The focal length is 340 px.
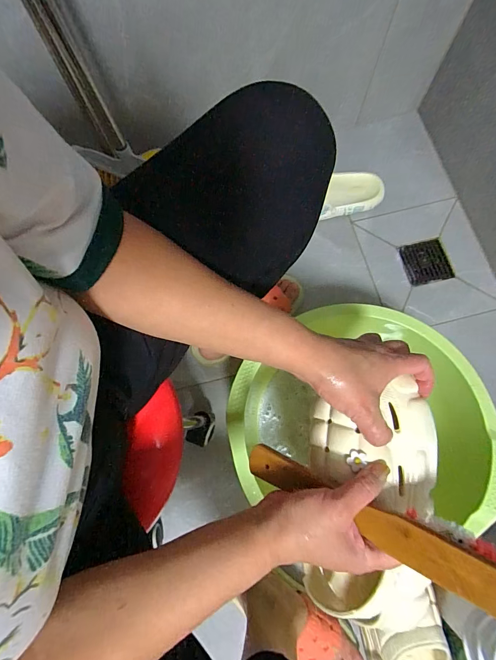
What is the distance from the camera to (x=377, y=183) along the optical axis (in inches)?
29.71

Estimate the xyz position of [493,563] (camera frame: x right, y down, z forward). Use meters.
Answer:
(0.173, 0.165, 0.240)

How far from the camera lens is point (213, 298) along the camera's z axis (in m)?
0.28

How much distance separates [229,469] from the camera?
626 millimetres

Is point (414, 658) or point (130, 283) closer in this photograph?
point (130, 283)

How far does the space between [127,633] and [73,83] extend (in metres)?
0.66

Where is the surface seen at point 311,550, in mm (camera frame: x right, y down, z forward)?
(50, 176, 271)

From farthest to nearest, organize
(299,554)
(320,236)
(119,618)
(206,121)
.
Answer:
(320,236), (206,121), (299,554), (119,618)

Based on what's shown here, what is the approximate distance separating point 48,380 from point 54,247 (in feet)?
0.26

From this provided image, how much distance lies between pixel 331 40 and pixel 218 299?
70.7 cm

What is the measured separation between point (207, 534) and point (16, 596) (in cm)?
14.6

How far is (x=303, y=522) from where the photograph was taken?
0.893ft

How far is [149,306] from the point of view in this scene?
0.27 meters

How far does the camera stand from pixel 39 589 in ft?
0.59

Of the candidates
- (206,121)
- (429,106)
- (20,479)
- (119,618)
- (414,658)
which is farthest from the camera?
(429,106)

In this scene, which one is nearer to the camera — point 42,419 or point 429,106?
point 42,419

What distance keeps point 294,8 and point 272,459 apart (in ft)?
2.43

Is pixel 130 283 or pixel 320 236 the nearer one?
pixel 130 283

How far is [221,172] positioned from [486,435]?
0.49 m

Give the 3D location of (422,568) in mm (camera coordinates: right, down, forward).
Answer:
(133, 183, 260)

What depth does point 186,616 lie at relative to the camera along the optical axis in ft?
0.81

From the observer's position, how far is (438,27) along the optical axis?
2.352ft

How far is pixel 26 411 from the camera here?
175 mm
